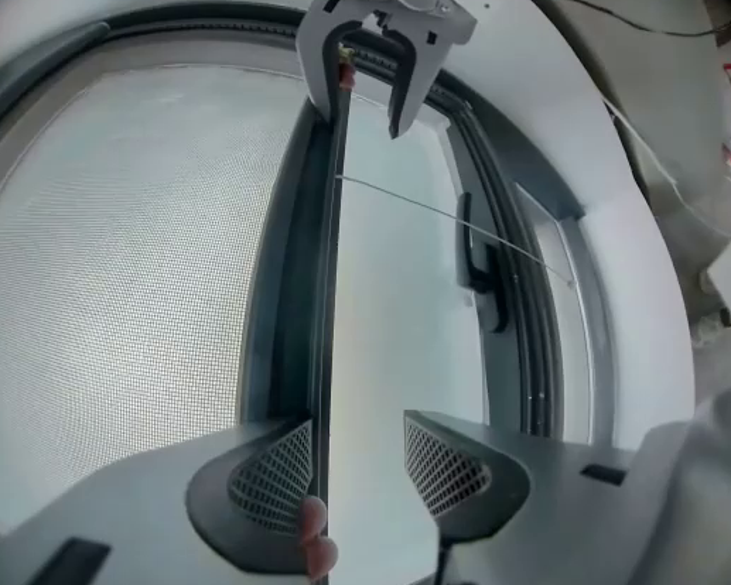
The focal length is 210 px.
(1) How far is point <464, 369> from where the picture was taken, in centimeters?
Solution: 23 centimeters
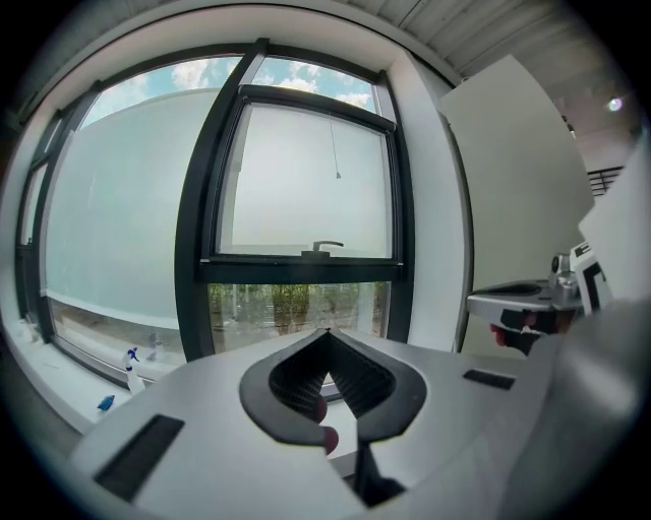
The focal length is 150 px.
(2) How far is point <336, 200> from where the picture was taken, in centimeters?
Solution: 68 centimeters
